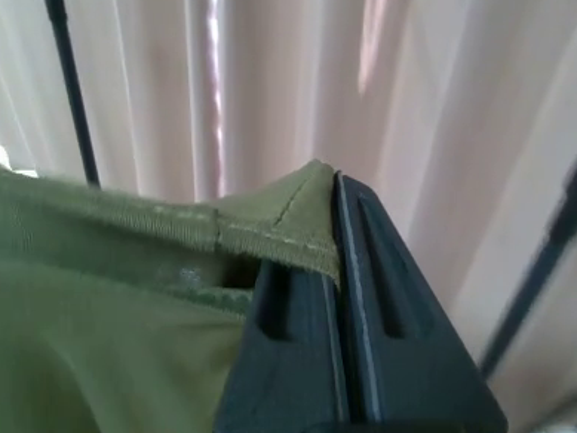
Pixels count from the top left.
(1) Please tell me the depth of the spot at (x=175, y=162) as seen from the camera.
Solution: About 101.2 cm.
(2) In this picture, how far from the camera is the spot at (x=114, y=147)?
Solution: About 106.4 cm.
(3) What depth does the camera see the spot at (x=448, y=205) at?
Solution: About 68.6 cm.
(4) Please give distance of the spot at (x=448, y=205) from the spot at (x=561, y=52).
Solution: About 25.0 cm.
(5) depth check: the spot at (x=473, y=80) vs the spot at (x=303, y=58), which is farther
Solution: The spot at (x=303, y=58).
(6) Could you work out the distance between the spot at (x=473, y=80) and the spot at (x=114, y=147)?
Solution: About 78.1 cm.
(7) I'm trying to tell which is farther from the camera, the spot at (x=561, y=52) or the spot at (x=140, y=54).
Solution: The spot at (x=140, y=54).
